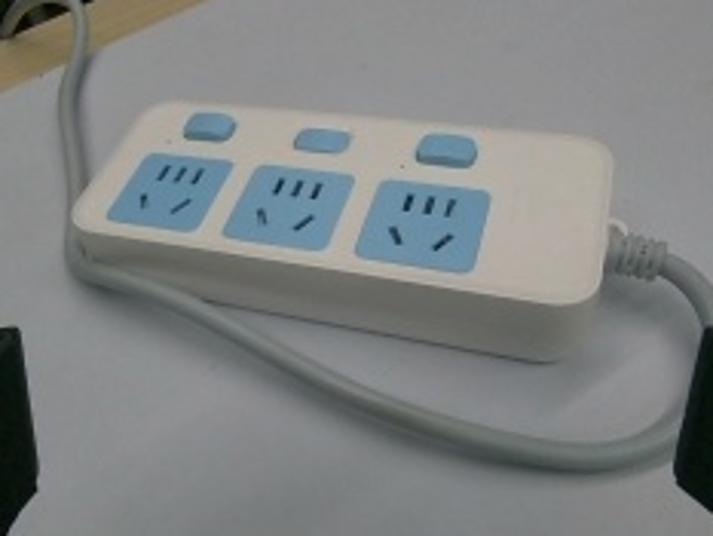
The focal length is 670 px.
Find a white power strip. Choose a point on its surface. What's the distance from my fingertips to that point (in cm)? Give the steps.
Where the fingertips would meet: pixel (365, 355), depth ≈ 11.2 cm
White power strip: pixel (408, 228), depth ≈ 19.4 cm
Forward = object depth − fingertip depth = 19.4 − 11.2 = 8.2 cm
Right of the fingertips ≈ 2.0 cm
Down from the fingertips ≈ -3.6 cm
Total distance = √(forward² + right² + down²) = √(8.2² + 2.0² + (-3.6)²) = 9.2 cm
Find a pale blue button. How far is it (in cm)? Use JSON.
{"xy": [316, 139], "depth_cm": 22.3}
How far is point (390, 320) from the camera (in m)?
0.198
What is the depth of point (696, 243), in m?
0.213
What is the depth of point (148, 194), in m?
0.220
